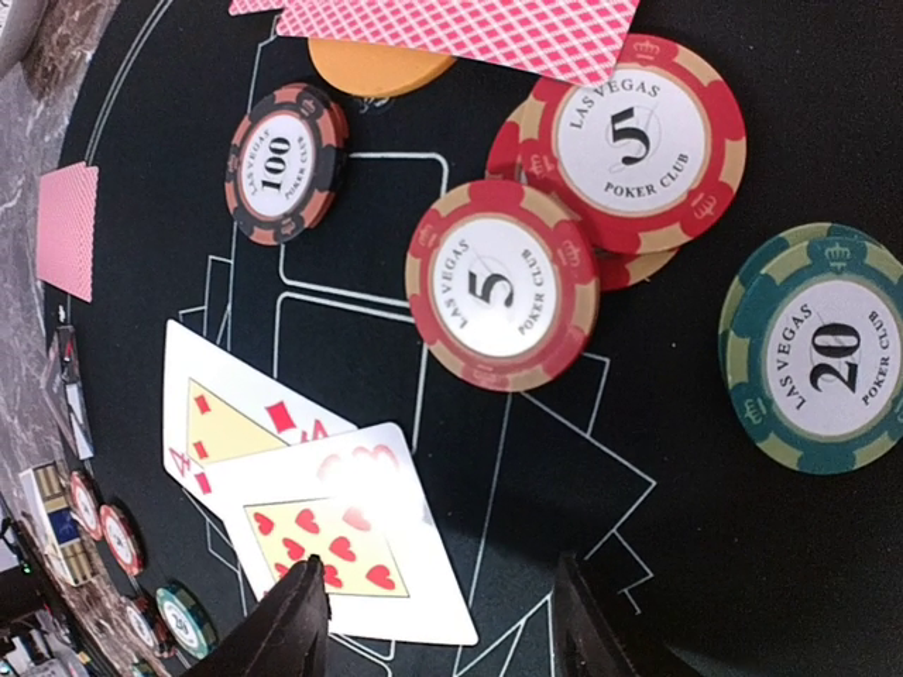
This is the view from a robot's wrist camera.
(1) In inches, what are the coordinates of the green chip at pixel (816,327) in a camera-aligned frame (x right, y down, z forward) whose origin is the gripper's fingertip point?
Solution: 2.4, -2.1, -1.3
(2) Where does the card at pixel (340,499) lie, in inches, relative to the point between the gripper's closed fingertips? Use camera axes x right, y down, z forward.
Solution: -1.0, -0.4, 1.1
